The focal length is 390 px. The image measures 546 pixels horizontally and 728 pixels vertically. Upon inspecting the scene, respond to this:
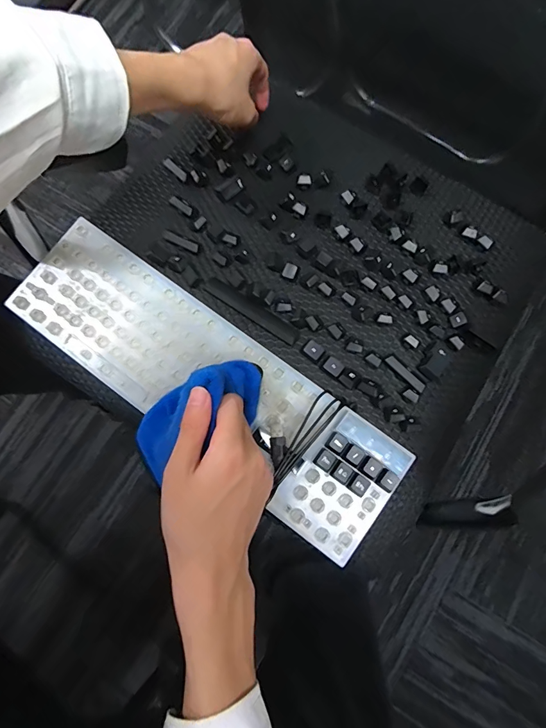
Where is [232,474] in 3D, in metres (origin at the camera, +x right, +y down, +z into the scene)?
(-0.028, 0.076, 0.266)

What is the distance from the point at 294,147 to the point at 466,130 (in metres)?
0.72

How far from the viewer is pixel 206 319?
40.1 cm

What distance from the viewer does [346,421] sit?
37.4 cm

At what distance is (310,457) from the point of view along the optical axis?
0.37m

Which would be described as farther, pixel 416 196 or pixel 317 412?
pixel 416 196

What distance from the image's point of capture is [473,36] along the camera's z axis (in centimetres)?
86.8

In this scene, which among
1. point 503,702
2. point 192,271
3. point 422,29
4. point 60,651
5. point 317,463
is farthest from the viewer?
point 422,29

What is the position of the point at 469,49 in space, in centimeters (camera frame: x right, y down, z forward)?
(43.9, -70.4, 88.1)

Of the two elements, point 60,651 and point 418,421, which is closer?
point 418,421

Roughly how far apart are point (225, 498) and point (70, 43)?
292mm

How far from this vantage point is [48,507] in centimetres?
82.3

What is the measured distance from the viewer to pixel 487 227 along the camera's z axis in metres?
0.46

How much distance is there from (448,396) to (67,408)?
78.8 centimetres

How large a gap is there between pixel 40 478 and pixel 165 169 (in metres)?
0.71

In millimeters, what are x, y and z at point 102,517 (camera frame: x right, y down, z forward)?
(-368, 332, 836)

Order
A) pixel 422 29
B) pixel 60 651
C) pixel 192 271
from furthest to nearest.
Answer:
1. pixel 422 29
2. pixel 60 651
3. pixel 192 271

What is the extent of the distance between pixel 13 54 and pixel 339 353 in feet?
1.08

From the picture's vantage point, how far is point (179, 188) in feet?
1.49

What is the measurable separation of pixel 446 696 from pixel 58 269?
963 millimetres

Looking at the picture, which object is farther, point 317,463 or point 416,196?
point 416,196

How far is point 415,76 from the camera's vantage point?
0.94 metres

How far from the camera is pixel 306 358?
0.41 metres
